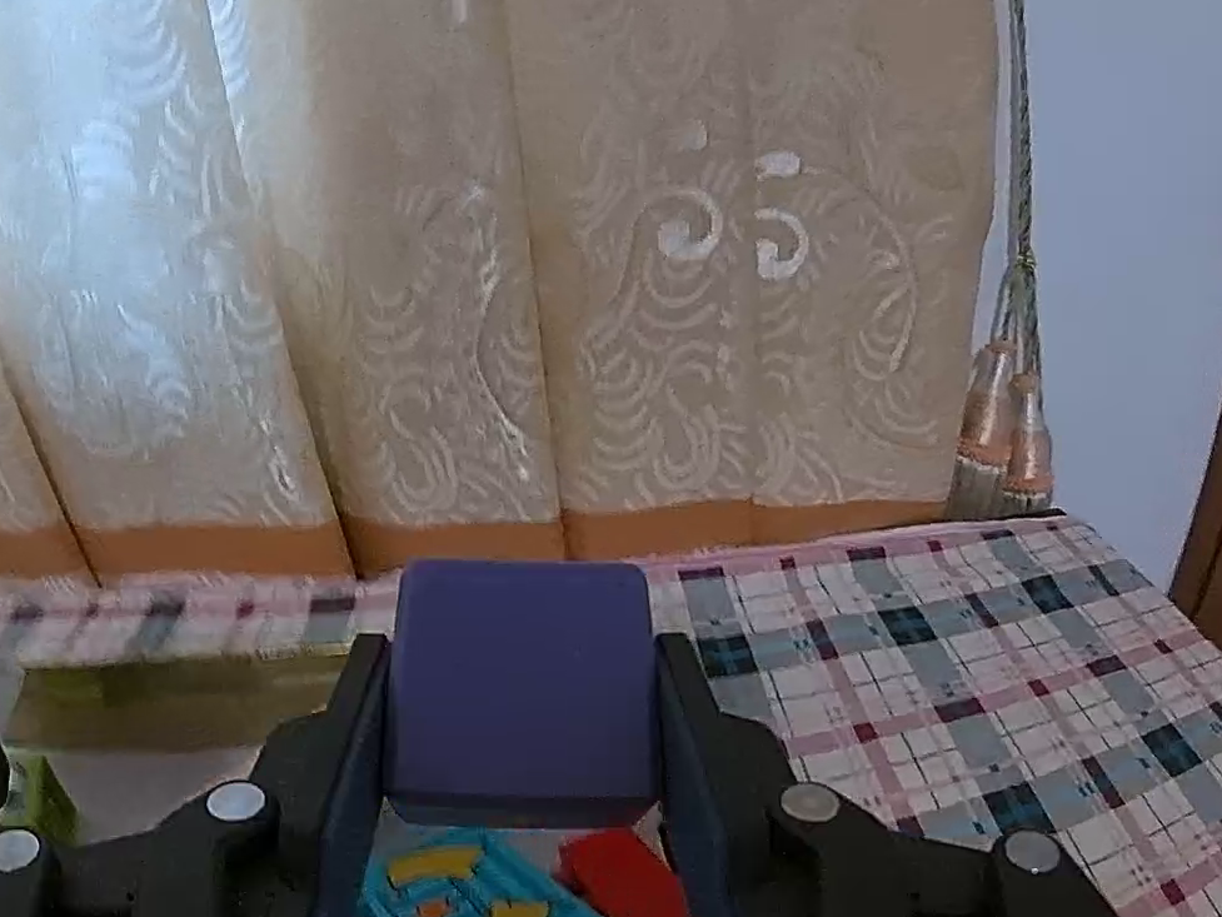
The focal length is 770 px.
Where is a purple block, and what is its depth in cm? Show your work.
Position in the image: (523, 716)
Endpoints: (390, 690), (655, 696)
Apparent size = sqrt((655 - 390)**2 + (696 - 690)**2) = 265 px
Actual size ~ 3.7 cm
Distance from the camera = focal length * actual size / apparent size = 770 * 3.7 / 265 = 10.8 cm
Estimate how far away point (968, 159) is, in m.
0.270
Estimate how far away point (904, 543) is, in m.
0.344
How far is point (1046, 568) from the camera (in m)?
0.315
